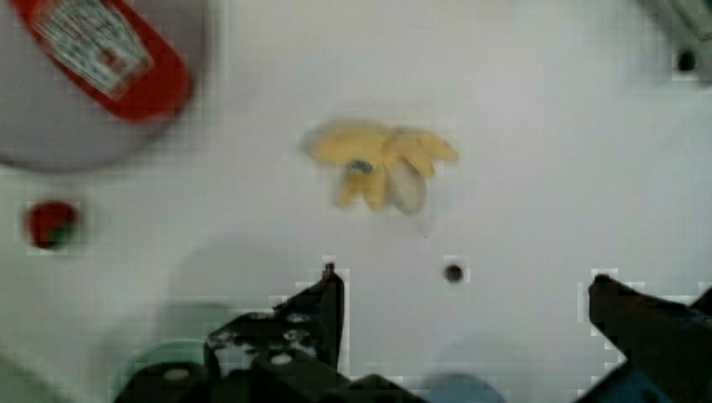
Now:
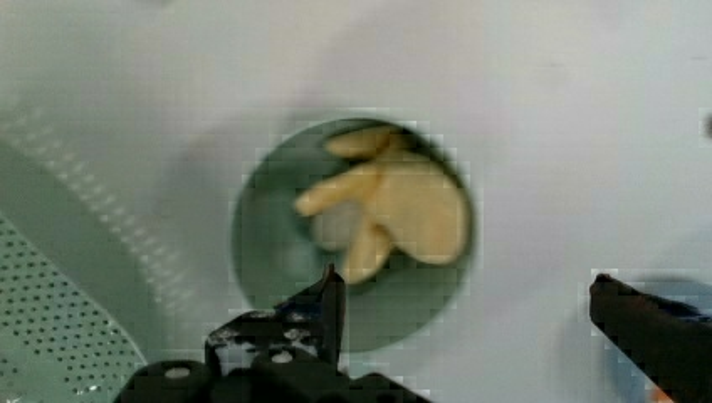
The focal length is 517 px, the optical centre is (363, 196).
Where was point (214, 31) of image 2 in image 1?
out of view
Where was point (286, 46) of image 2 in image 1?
out of view
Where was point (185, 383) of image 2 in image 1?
on the gripper
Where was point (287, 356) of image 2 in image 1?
on the gripper
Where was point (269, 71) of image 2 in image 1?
out of view
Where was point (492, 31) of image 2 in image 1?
out of view
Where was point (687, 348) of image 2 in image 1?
on the gripper
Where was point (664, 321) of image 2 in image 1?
on the gripper
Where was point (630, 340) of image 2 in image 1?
on the gripper
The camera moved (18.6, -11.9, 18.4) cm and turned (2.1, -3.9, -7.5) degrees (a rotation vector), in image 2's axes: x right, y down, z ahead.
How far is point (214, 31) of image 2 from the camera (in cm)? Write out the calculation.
Same point in image 1: out of view, so can't triangulate
Depth by eye ≈ 36.3 cm
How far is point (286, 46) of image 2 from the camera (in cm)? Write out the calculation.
Same point in image 1: out of view, so can't triangulate
Depth by eye ≈ 35.9 cm
